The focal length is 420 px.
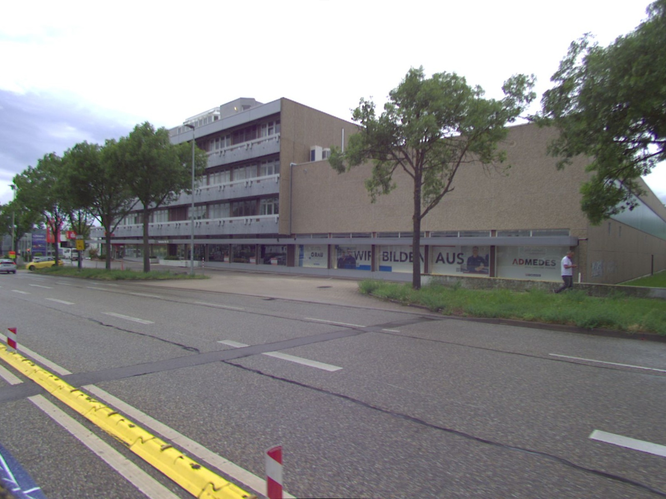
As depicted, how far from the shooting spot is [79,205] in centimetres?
3509

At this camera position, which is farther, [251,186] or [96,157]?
[251,186]

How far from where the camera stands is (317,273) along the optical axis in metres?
38.3

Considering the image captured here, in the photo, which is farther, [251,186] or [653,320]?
[251,186]

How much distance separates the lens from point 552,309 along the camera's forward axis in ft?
36.4

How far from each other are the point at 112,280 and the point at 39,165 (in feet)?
51.9

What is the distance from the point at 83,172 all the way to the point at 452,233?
1089 inches

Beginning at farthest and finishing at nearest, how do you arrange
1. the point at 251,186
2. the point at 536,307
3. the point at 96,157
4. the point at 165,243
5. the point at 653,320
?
the point at 165,243, the point at 251,186, the point at 96,157, the point at 536,307, the point at 653,320

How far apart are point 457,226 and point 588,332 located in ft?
66.9

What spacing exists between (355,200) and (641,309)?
1030 inches

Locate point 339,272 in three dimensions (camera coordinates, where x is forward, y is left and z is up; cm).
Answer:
(3660, -53, -193)

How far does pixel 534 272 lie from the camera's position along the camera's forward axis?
26.7 m

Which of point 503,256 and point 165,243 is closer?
point 503,256

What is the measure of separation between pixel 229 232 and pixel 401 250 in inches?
828

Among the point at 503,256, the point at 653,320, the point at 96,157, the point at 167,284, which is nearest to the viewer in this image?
the point at 653,320

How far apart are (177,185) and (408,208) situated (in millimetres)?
17066

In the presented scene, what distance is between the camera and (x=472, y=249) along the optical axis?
2941 cm

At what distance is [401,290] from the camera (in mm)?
14361

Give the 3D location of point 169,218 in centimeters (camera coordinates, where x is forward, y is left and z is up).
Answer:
(5721, 2265, 414)

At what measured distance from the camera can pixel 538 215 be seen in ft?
84.7

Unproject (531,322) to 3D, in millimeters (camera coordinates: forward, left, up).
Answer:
(10152, -4820, -1727)

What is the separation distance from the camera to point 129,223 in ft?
217

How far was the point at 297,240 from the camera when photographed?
37.4 m
